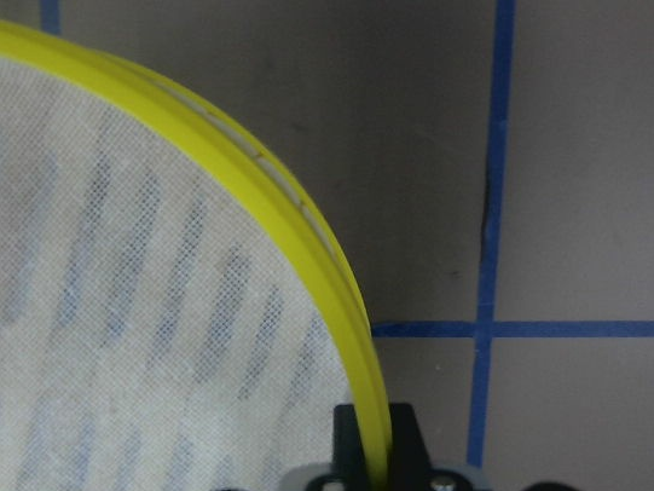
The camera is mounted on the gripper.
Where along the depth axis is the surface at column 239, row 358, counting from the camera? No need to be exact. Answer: The surface at column 239, row 358 sits about 16 centimetres away.
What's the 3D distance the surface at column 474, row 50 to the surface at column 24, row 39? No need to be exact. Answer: That's roughly 23 centimetres.
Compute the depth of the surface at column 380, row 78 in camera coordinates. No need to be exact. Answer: 29 centimetres or so.
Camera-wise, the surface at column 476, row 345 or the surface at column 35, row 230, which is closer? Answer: the surface at column 35, row 230
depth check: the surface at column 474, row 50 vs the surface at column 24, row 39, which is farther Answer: The surface at column 474, row 50 lies farther out.
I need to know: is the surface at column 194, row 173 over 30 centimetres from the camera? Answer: No
